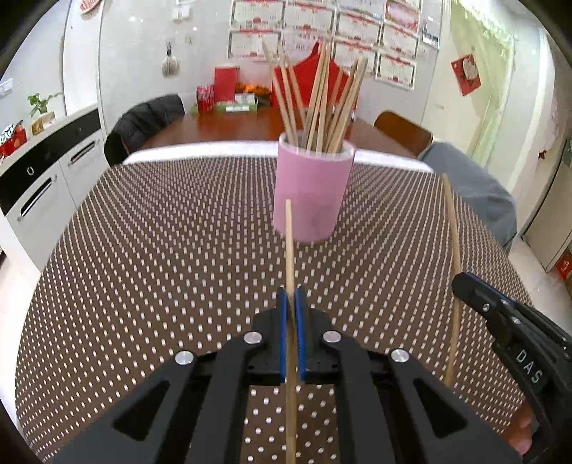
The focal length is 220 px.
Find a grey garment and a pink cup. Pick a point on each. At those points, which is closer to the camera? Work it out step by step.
Grey garment: pixel (439, 157), depth ≈ 59.0 cm
Pink cup: pixel (312, 179), depth ≈ 20.5 cm
Compare the depths: 20.5 < 59.0
Closer: pink cup
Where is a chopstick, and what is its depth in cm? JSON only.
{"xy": [289, 213], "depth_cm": 17.2}
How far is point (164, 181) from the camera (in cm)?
33.1
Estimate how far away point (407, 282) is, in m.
0.228
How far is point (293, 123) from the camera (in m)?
0.226
